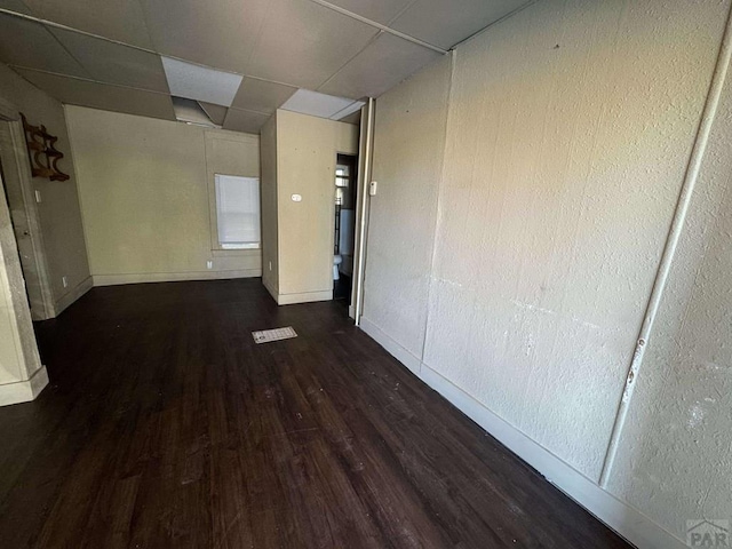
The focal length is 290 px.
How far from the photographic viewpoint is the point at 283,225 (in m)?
3.85

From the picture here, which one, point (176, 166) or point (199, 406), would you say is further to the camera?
point (176, 166)

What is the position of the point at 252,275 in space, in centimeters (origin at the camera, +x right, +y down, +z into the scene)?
(-210, 1, 532)

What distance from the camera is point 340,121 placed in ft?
12.8

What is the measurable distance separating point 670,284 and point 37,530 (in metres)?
2.74

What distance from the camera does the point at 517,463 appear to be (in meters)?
1.66

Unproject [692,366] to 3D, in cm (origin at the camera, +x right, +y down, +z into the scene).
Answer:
(124, 35, 110)

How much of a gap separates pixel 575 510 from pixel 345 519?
3.68 ft

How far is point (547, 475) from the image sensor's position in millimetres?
1568

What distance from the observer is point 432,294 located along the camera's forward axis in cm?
230

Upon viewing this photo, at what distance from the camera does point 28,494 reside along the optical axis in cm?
133

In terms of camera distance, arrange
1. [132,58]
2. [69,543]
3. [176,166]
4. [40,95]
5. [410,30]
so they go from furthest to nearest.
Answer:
[176,166] → [40,95] → [132,58] → [410,30] → [69,543]

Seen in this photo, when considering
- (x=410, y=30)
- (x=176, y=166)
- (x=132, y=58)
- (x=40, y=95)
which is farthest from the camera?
(x=176, y=166)

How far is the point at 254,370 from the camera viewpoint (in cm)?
244

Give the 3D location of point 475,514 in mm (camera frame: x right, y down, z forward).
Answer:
(515, 1129, 1360)

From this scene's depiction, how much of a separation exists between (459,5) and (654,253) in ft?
5.17

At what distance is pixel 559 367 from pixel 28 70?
5.06 metres

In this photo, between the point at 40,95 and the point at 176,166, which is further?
the point at 176,166

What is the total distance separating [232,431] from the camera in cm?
176

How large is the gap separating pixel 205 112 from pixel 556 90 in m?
4.43

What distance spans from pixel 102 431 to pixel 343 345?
1.84 m

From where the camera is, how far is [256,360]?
8.47 ft

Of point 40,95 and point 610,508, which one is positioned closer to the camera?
point 610,508
